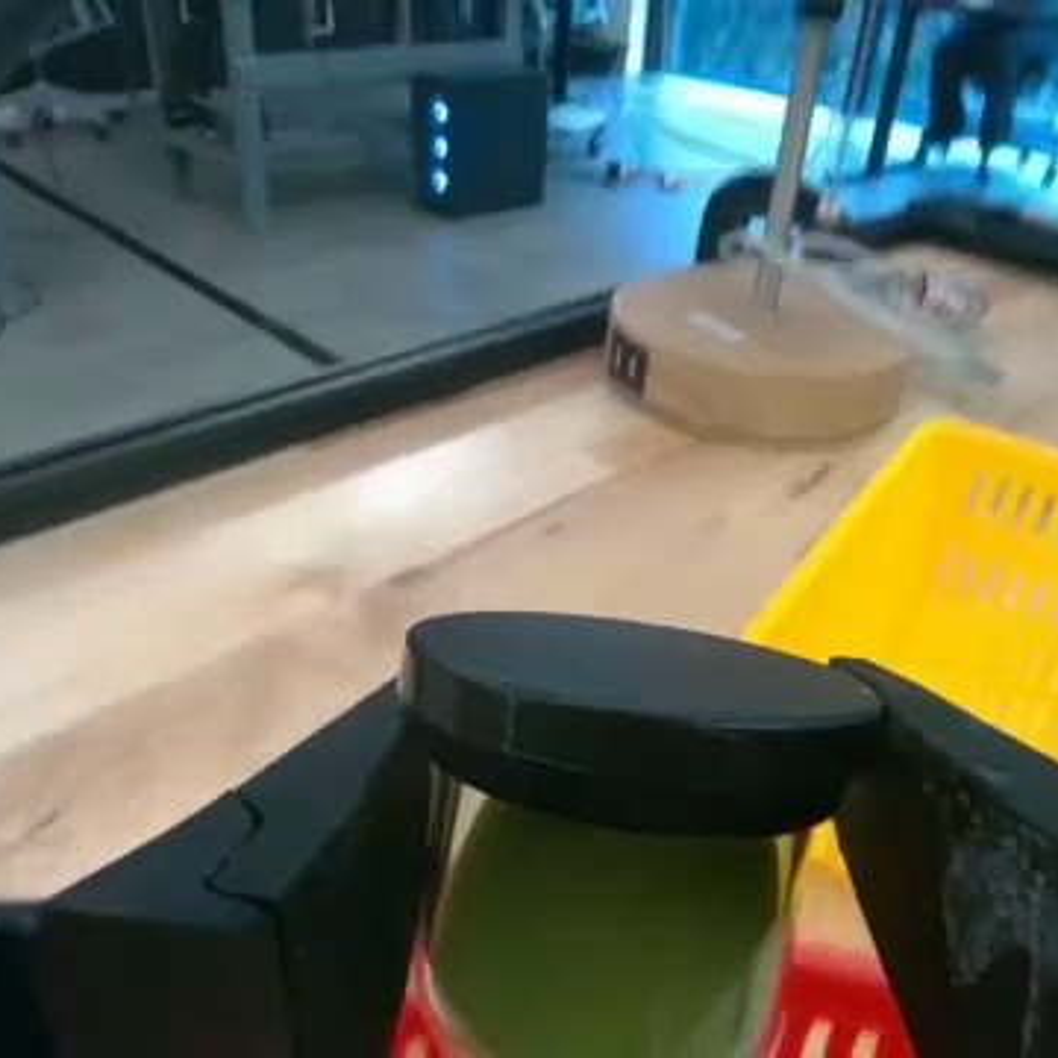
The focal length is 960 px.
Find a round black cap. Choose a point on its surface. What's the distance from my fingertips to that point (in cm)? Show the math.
Where the fingertips would meet: pixel (641, 705), depth ≈ 11.0 cm
Round black cap: pixel (648, 730), depth ≈ 7.4 cm
Forward = object depth − fingertip depth = 7.4 − 11.0 = -3.6 cm
Right of the fingertips ≈ -0.3 cm
Down from the fingertips ≈ -0.4 cm
Straight-line distance = √(forward² + right² + down²) = √((-3.6)² + (-0.3)² + (-0.4)²) = 3.6 cm
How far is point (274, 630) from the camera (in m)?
0.284
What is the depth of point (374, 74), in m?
3.480
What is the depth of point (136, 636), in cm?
27.8
